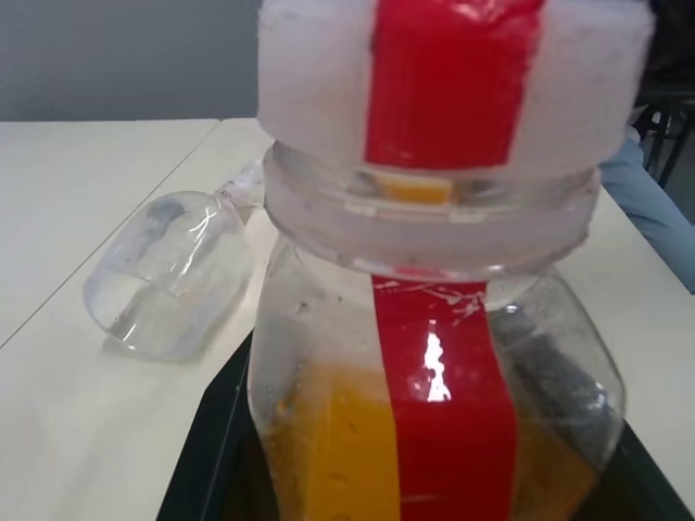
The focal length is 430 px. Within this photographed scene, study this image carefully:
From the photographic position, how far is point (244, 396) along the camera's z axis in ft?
0.220

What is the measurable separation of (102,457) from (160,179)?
0.292m

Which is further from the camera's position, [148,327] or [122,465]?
[148,327]

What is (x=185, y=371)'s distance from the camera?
21.6 centimetres

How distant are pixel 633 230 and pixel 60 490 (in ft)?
1.172

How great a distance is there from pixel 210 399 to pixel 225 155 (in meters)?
0.422

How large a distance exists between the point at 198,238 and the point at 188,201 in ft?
0.081

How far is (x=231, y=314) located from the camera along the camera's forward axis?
249 millimetres

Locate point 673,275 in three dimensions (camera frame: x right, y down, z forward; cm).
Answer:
(20.3, 0.6, 26.4)

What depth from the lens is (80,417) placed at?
0.196m

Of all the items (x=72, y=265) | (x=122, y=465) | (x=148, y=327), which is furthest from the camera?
(x=72, y=265)

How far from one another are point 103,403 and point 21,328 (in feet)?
0.296

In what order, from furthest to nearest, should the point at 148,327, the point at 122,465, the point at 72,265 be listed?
the point at 72,265 → the point at 148,327 → the point at 122,465

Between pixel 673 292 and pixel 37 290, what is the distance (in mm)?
394

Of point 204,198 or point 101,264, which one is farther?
point 204,198

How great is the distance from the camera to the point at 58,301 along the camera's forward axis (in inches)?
10.45

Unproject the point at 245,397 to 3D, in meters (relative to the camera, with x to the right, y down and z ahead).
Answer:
(-0.016, 0.021, 0.067)

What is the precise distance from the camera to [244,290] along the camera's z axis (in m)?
0.266

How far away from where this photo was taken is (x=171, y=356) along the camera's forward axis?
0.221 m

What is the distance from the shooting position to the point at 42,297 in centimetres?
26.9

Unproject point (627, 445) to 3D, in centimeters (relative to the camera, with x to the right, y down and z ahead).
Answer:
(4.4, 2.8, 6.7)

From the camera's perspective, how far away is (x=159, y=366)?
21.9 cm
